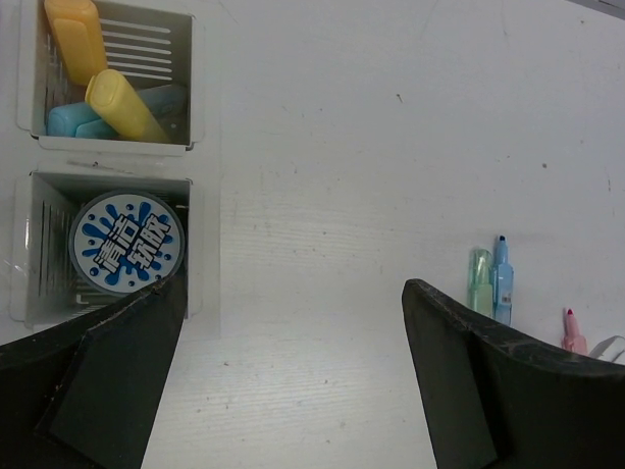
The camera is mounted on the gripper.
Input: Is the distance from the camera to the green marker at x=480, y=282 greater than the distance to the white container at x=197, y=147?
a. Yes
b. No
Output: a
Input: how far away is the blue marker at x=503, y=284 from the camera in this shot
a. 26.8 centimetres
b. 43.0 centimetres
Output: b
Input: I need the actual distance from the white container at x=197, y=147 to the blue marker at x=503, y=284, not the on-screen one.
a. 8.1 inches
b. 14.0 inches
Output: b
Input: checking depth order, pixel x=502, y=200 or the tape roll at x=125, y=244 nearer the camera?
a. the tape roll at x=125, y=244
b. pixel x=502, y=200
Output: a
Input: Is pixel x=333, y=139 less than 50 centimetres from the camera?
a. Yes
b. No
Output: a
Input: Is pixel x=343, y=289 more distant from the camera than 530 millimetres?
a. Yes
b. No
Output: b
